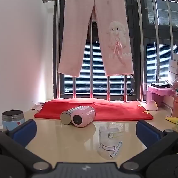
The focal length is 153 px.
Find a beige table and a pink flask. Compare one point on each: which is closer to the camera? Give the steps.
Beige table: pixel (65, 140), depth ≈ 53.4 cm
Pink flask: pixel (83, 116), depth ≈ 64.8 cm
Depths: 53.4 < 64.8
Answer: beige table
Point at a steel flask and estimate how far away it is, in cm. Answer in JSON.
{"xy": [69, 115], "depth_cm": 68.9}
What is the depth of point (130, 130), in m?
0.609
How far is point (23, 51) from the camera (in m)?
0.885
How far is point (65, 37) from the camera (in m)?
1.081
